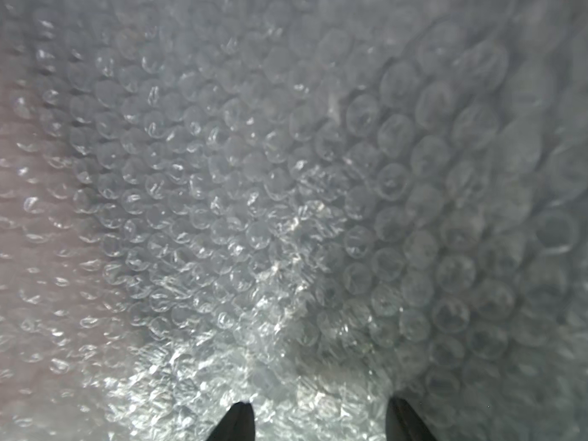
How far must the end effector move forward until its tips are level with the bubble wrap tube?
=> Something like 2.1 centimeters.
In camera terms, does the TCP go up or down to point at the bubble wrap tube?
=> It's up.
How far to the side of the end effector does the bubble wrap tube lie?
=> It comes to 0.6 centimeters to the left.
